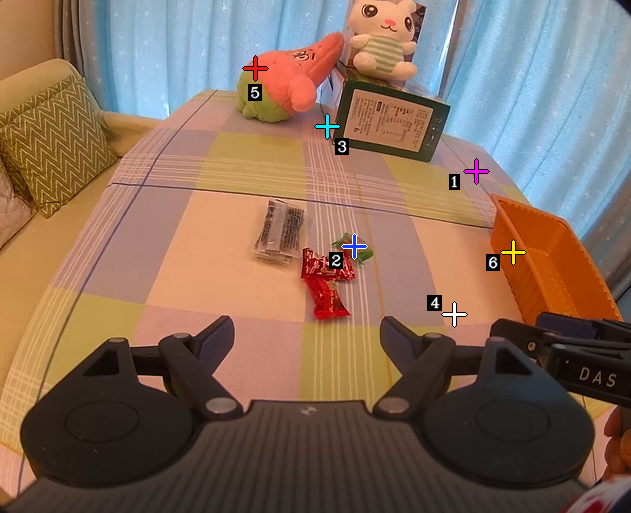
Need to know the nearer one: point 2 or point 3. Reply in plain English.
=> Point 2, I think.
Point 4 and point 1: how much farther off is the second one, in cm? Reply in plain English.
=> Looks like 27.9 cm.
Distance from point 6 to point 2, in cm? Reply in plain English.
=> That's roughly 22.2 cm.
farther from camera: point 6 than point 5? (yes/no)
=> no
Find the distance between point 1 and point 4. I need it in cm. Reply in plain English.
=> About 43.1 cm apart.
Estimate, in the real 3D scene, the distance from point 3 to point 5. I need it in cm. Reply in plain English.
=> Around 18.5 cm, point to point.
